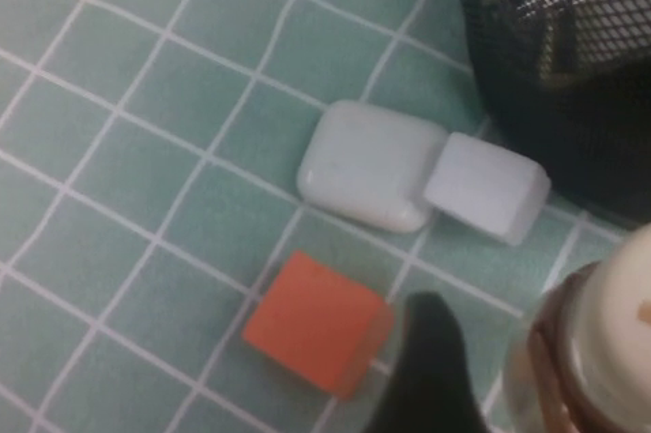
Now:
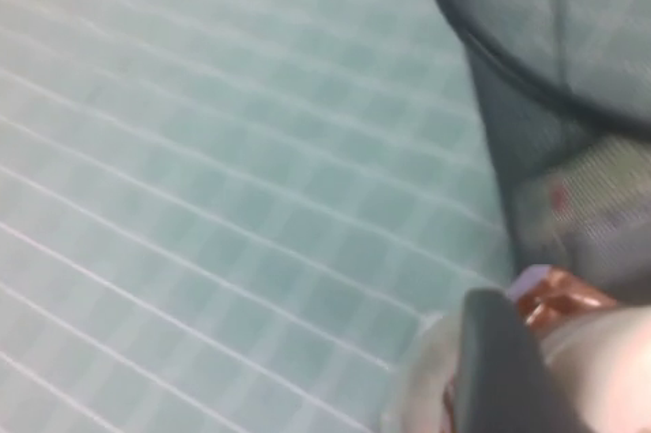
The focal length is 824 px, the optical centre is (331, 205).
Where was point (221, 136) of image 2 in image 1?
out of view
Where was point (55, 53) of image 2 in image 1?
out of view
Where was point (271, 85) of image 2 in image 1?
out of view
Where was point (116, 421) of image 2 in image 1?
out of view
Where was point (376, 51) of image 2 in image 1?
out of view
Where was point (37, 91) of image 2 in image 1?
out of view
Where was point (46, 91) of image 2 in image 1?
out of view
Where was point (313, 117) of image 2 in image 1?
out of view
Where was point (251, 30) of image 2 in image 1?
out of view
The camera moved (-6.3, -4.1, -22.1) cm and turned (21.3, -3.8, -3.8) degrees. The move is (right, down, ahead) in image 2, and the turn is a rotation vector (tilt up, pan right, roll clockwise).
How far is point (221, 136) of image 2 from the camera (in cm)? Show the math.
Match in image 1: out of view, so can't triangulate
Depth ≈ 62.0 cm
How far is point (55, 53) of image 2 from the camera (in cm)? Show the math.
Match in image 1: out of view, so can't triangulate
Depth ≈ 69.0 cm
